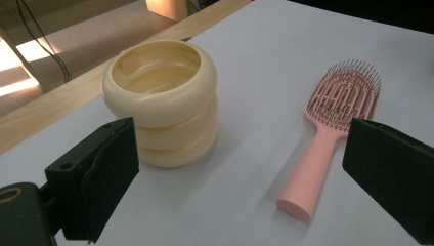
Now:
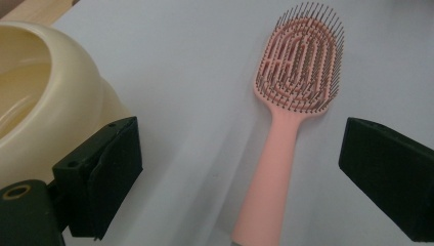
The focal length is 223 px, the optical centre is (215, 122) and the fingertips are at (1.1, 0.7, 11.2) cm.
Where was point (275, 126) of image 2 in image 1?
[318, 136]
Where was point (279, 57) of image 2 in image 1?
[327, 95]
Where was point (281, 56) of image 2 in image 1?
[329, 94]
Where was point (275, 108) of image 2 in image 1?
[320, 124]
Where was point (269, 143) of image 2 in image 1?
[313, 145]
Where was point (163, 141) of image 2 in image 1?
[232, 136]
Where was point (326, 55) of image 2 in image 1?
[365, 98]
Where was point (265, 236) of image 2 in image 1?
[305, 197]
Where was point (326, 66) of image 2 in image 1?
[364, 105]
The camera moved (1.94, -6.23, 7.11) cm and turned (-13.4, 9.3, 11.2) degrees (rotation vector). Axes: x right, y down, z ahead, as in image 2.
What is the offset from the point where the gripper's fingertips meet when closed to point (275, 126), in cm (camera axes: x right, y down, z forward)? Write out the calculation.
Match in image 1: (318, 136)
Lens distortion: small
Without the rotation = (318, 136) rotated by (13.4, -9.3, -11.2) degrees = (274, 68)
Disparity in y = 68 - 126 = -58 px
Pixels from centre = 68 - 122 = -54 px
Depth = (focal length * move down - pixels from centre * move ahead) / disparity = (223 * (-6.23) - (-54) * 7.11) / (-58) = (-1389.29 - (-383.94)) / (-58) = -1005.35 / (-58) = 17.3 cm
Right of the camera = (x - centre x) * depth / focal length = (275 - 215) * 17.3 / 223 = 4.7 cm
Down from the camera = (y - centre y) * depth / focal length = (126 - 122) * 17.3 / 223 = 0.3 cm
From the fingertips = (right, down, depth) - fingertips = (4.7, 0.3, 17.3) - (1.1, 0.7, 11.2) = (3.6, -0.4, 6.1) cm
Is that point where the fingertips would close? no
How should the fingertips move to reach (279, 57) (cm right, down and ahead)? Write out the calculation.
Match in image 1: (327, 95)
Lens distortion: small
Without the rotation = (327, 95) rotated by (13.4, -9.3, -11.2) degrees = (278, 25)
Disparity in y = 25 - 57 = -32 px
Pixels from centre = 25 - 122 = -97 px
Depth = (focal length * move down - pixels from centre * move ahead) / disparity = (223 * (-6.23) - (-97) * 7.11) / (-32) = (-1389.29 - (-689.67)) / (-32) = -699.62 / (-32) = 21.9 cm
Right of the camera = (x - centre x) * depth / focal length = (279 - 215) * 21.9 / 223 = 6.3 cm
Down from the camera = (y - centre y) * depth / focal length = (57 - 122) * 21.9 / 223 = -6.4 cm
From the fingertips = (right, down, depth) - fingertips = (6.3, -6.4, 21.9) - (1.1, 0.7, 11.2) = (5.2, -7.1, 10.7) cm
Is that point where the fingertips would close? no
